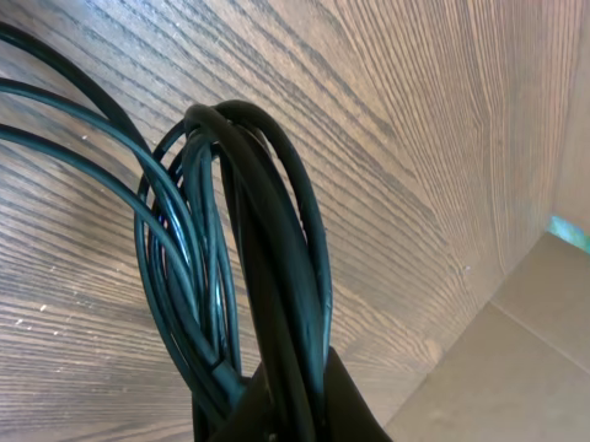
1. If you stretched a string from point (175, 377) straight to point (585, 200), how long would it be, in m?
0.774
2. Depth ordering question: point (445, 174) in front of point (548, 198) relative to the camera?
Yep.
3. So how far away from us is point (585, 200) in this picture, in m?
0.717
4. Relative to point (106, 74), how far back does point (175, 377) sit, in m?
0.134
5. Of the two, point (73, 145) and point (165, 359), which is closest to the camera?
point (73, 145)
